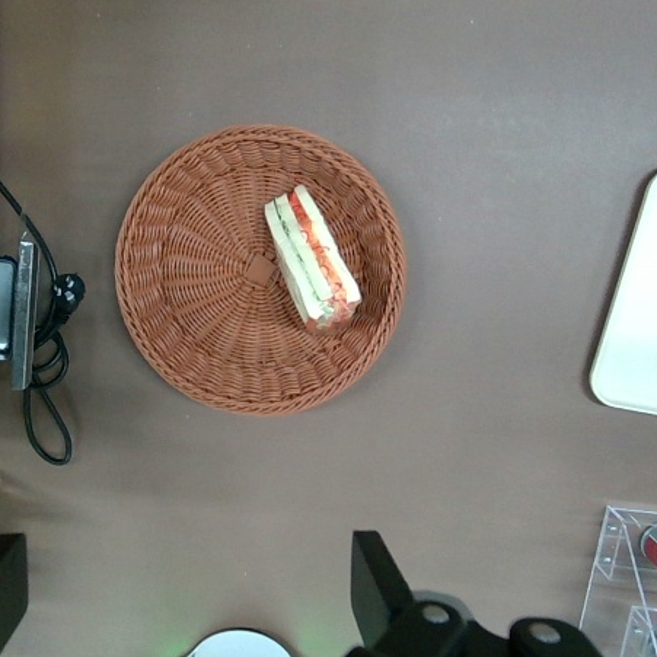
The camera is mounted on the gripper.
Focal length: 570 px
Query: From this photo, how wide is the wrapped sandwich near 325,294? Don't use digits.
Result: six centimetres
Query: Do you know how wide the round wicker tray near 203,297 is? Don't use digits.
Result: twenty-nine centimetres
